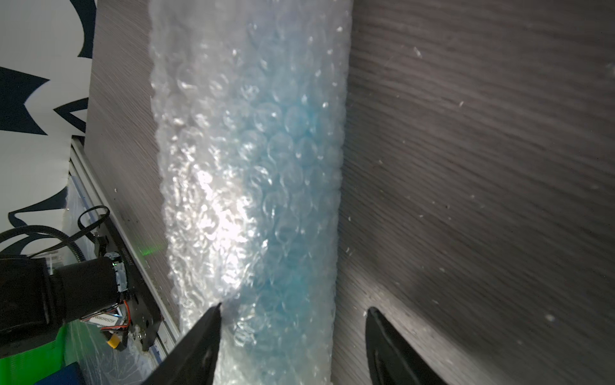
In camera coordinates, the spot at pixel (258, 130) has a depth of 7 cm.
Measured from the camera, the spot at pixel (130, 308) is 29 cm away.
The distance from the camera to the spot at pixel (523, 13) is 8 cm.
